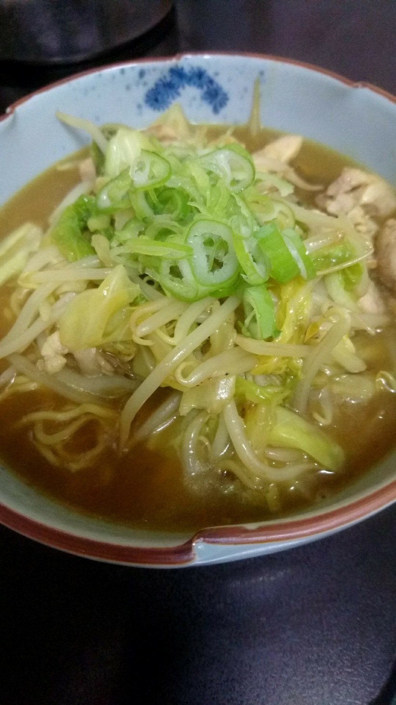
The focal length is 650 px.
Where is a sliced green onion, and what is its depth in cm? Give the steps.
Position in the image: (157, 248)
Edge pixels: (124, 244), (192, 252)
Size in the image = √((192 − 124)² + (252 − 244)²) = 68 px
Physical size ≈ 2.8 cm
Depth = focal length × physical size ÷ size in the image = 650 × 2.8 ÷ 68 = 26.8 cm
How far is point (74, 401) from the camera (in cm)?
30.2
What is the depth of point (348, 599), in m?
0.262
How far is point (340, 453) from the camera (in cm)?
27.9
